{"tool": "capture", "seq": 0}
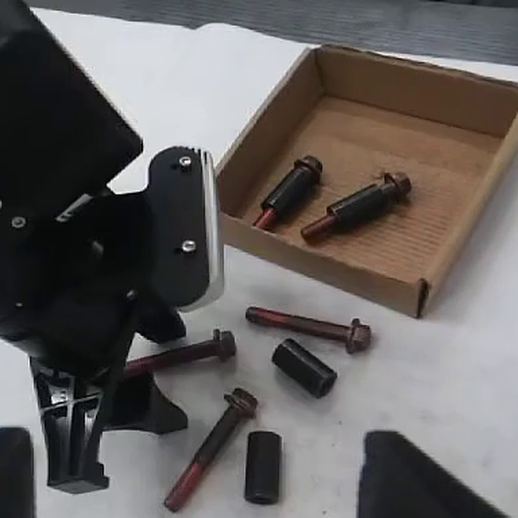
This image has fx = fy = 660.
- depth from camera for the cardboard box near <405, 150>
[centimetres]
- 44.3 cm
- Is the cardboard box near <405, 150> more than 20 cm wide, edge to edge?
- no
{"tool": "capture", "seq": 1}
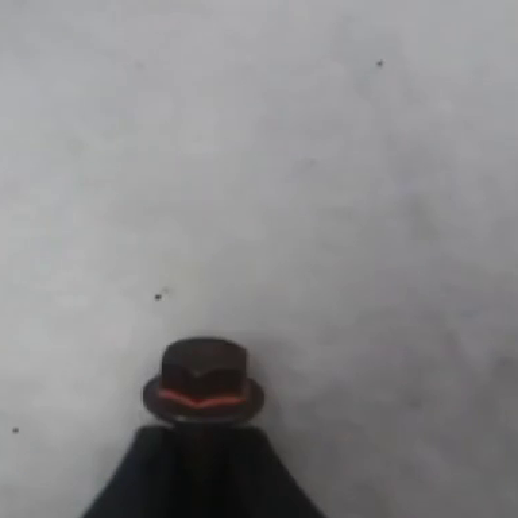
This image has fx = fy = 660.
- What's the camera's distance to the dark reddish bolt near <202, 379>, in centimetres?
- 10.8 cm
